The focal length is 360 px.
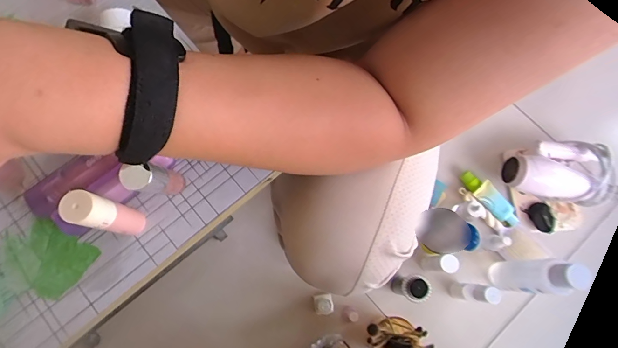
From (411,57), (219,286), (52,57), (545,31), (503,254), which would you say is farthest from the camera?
(219,286)

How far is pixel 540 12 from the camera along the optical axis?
0.628 ft

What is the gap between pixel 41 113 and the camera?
160mm

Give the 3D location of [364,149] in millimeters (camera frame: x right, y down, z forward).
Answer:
(40, -17, 257)

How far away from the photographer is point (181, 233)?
0.272 m

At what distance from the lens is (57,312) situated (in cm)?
25.7

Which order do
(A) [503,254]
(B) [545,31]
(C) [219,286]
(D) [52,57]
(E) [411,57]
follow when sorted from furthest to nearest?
(C) [219,286], (A) [503,254], (E) [411,57], (B) [545,31], (D) [52,57]

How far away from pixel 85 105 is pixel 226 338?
27.95 inches

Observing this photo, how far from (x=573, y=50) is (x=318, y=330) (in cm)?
64.9

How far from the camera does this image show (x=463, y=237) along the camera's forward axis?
0.710 m

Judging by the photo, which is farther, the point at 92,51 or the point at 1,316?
the point at 1,316

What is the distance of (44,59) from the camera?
15.6 centimetres

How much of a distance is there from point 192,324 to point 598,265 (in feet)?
2.506

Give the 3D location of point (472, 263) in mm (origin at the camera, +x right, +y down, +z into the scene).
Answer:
(352, 192, 768)

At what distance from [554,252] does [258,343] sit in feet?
2.001

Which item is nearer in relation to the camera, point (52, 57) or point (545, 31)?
point (52, 57)

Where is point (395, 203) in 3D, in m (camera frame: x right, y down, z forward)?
(0.078, 0.026, 0.322)

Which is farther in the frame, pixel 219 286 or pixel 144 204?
pixel 219 286

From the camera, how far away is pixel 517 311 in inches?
30.01

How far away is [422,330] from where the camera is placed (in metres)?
0.618

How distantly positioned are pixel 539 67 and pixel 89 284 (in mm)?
338

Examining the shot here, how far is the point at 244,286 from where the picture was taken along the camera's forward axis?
0.785 metres

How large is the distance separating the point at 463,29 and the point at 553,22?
44 millimetres
